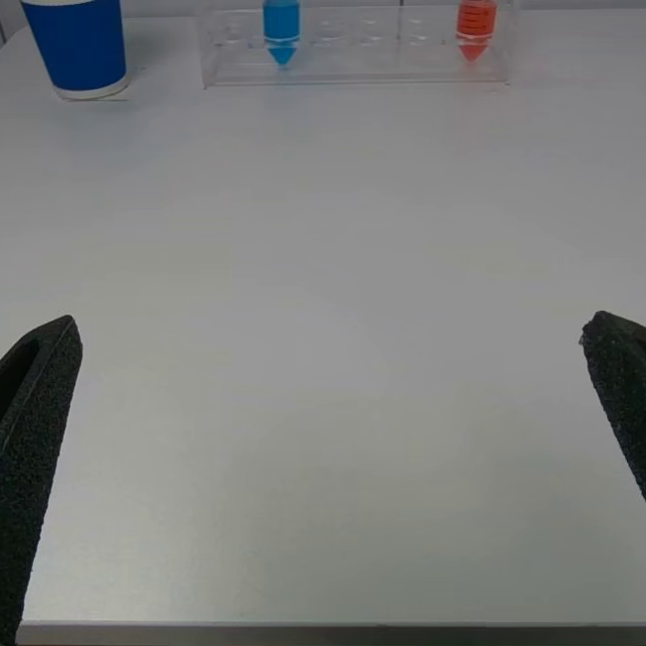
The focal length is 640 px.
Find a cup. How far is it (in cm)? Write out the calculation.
Pixel: (77, 45)
Endpoints: (38, 51), (124, 43)
Size in the image = sqrt((124 - 38)^2 + (51 - 43)^2) = 86 px
True size: about 6.3 cm
Depth = focal length * true size / size in the image = 640 * 6.3 / 86 = 46.9 cm
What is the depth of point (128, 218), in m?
0.386
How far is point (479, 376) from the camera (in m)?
0.290
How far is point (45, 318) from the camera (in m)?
0.327
